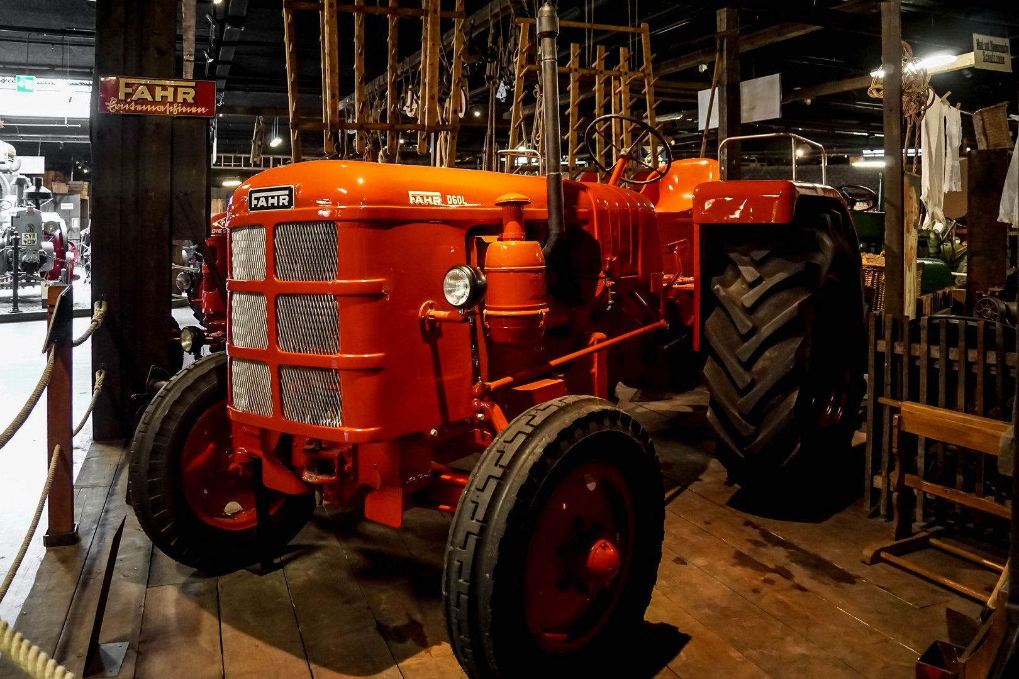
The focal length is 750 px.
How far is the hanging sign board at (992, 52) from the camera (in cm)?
471.1
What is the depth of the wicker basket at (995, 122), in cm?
532.0
